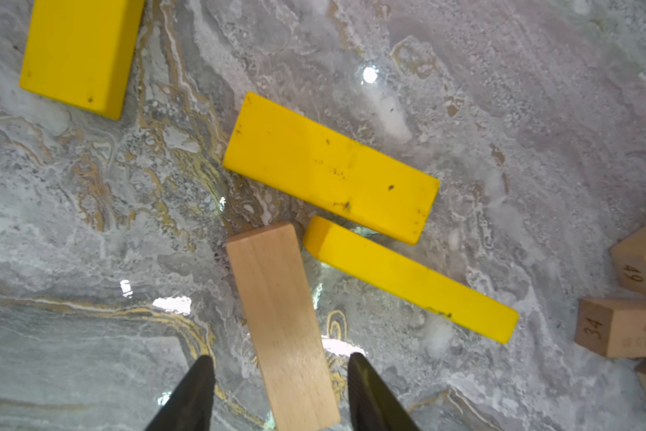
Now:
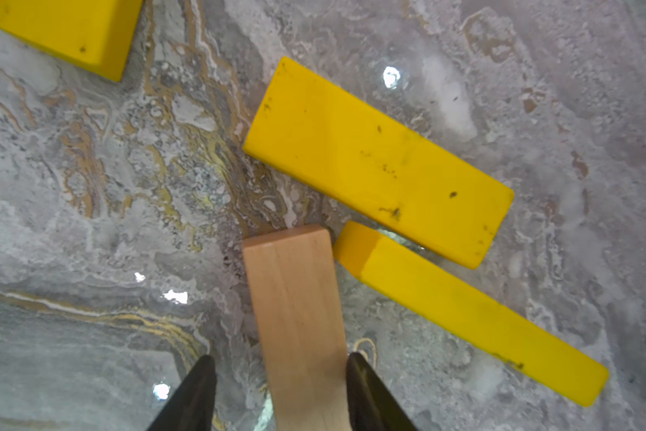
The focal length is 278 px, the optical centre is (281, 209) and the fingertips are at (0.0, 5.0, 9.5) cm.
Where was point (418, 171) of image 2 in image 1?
[361, 172]
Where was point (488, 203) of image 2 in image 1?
[419, 192]
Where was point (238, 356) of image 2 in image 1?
[232, 335]
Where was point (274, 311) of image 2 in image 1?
[256, 292]
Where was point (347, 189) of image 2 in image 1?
[308, 190]
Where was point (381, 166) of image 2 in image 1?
[332, 170]
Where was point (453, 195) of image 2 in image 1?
[391, 188]
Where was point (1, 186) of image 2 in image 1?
[27, 211]
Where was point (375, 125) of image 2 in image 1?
[324, 139]
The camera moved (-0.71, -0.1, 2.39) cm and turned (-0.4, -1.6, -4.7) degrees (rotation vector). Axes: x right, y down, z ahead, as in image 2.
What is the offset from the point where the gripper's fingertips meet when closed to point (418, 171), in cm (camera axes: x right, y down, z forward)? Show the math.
In image 1: (361, 172)
Lens distortion: small
Corrected for the turn = (361, 172) rotated by (0.4, 1.6, 4.7) degrees = (372, 177)
Parallax in x = 372 - 418 = -46 px
Pixels from centre = 372 - 281 = 91 px
Depth = (focal length × move right - pixels from centre × move ahead) / parallax = (278 × (-0.71) - 91 × 2.39) / (-46) = (-197.38 - 217.49) / (-46) = -414.87 / (-46) = 9.0 cm
Right of the camera = (x - centre x) × depth / focal length = (418 - 281) × 9.0 / 278 = 4.4 cm
Down from the camera = (y - centre y) × depth / focal length = (171 - 209) × 9.0 / 278 = -1.2 cm
Offset = (right, down, depth) - fingertips = (4.4, -1.2, 9.0) - (0.0, 5.0, 9.5) = (4.4, -6.2, -0.5) cm
Between the fingers? no
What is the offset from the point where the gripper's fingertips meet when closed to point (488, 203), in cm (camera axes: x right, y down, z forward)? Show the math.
In image 1: (419, 192)
Lens distortion: small
Corrected for the turn = (419, 192) rotated by (0.4, 1.6, 4.7) degrees = (430, 202)
Parallax in x = 430 - 488 = -58 px
Pixels from centre = 430 - 281 = 149 px
Depth = (focal length × move right - pixels from centre × move ahead) / parallax = (278 × (-0.71) - 149 × 2.39) / (-58) = (-197.38 - 356.11) / (-58) = -553.49 / (-58) = 9.5 cm
Right of the camera = (x - centre x) × depth / focal length = (488 - 281) × 9.5 / 278 = 7.1 cm
Down from the camera = (y - centre y) × depth / focal length = (203 - 209) × 9.5 / 278 = -0.2 cm
Offset = (right, down, depth) - fingertips = (7.1, -0.2, 9.5) - (0.0, 5.0, 9.5) = (7.1, -5.2, 0.0) cm
Between the fingers? no
